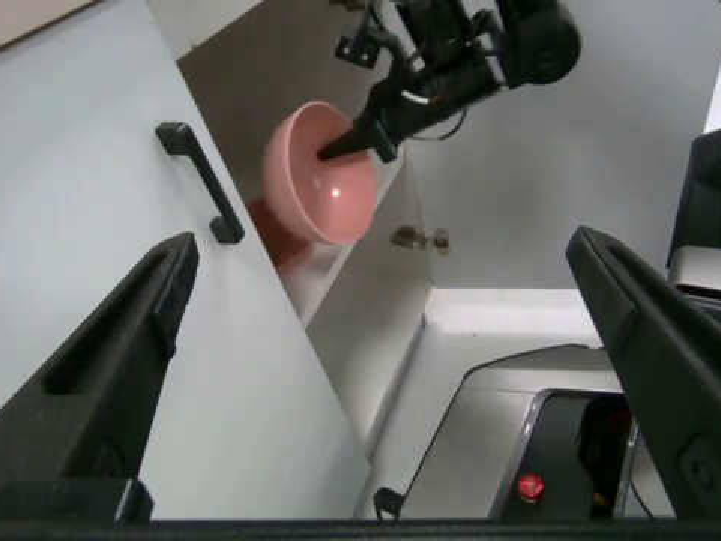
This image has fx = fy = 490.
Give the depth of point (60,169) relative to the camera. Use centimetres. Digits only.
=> 25.6
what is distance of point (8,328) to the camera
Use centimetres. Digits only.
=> 23.8
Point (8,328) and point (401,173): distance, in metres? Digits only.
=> 0.650
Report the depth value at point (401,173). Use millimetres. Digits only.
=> 812
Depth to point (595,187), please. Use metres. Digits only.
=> 0.743
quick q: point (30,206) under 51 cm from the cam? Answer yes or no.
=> yes
